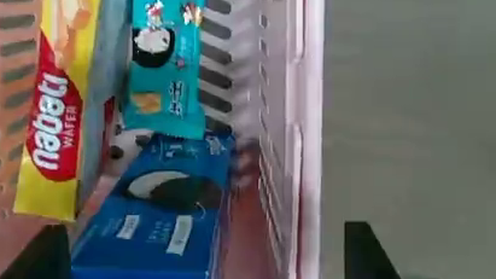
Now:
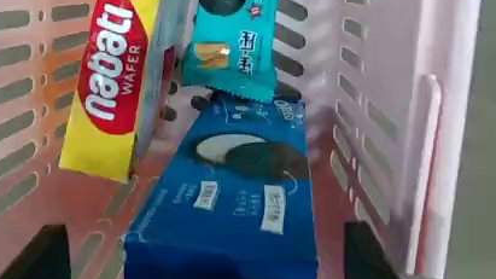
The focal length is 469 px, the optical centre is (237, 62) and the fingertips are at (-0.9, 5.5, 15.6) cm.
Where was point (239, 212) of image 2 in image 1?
[151, 239]
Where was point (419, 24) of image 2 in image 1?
[285, 85]
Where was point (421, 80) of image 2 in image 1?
[289, 127]
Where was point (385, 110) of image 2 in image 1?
[277, 148]
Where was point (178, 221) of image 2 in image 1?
[102, 250]
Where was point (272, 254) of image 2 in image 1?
[172, 271]
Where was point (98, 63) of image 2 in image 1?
[41, 122]
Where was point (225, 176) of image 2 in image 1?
[147, 210]
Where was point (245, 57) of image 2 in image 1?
[175, 102]
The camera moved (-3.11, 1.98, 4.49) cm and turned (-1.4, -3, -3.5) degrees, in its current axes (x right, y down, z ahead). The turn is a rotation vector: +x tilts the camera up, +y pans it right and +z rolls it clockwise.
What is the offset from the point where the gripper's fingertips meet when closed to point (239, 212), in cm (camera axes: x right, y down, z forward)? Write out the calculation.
Same point in image 1: (151, 239)
Lens distortion: small
Without the rotation = (151, 239) rotated by (1.4, 3, 3.5) degrees = (167, 220)
Parallax in x = 167 − 239 = -72 px
Pixels from centre = 167 − 237 = -70 px
Depth = (focal length × move right − pixels from centre × move ahead) / parallax = (469 × (-3.11) − (-70) × 4.49) / (-72) = (-1458.59 − (-314.3)) / (-72) = -1144.29 / (-72) = 15.9 cm
Right of the camera = (x − centre x) × depth / focal length = (239 − 237) × 15.9 / 469 = 0.1 cm
Down from the camera = (y − centre y) × depth / focal length = (212 − 62) × 15.9 / 469 = 5.1 cm
From the fingertips = (right, down, depth) − fingertips = (0.1, 5.1, 15.9) − (-0.9, 5.5, 15.6) = (1.0, -0.4, 0.3) cm
Would closing now pinch that exact spot? yes
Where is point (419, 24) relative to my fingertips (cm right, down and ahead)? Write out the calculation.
Same point in image 1: (285, 85)
Lens distortion: small
Without the rotation = (285, 85) rotated by (1.4, 3, 3.5) degrees = (309, 77)
Parallax in x = 309 − 419 = -110 px
Pixels from centre = 309 − 237 = 72 px
Depth = (focal length × move right − pixels from centre × move ahead) / parallax = (469 × (-3.11) − 72 × 4.49) / (-110) = (-1458.59 − 323.28) / (-110) = -1781.87 / (-110) = 16.2 cm
Right of the camera = (x − centre x) × depth / focal length = (419 − 237) × 16.2 / 469 = 6.3 cm
Down from the camera = (y − centre y) × depth / focal length = (24 − 62) × 16.2 / 469 = -1.3 cm
From the fingertips = (right, down, depth) − fingertips = (6.3, -1.3, 16.2) − (-0.9, 5.5, 15.6) = (7.2, -6.8, 0.6) cm
Would closing now pinch that exact spot? no
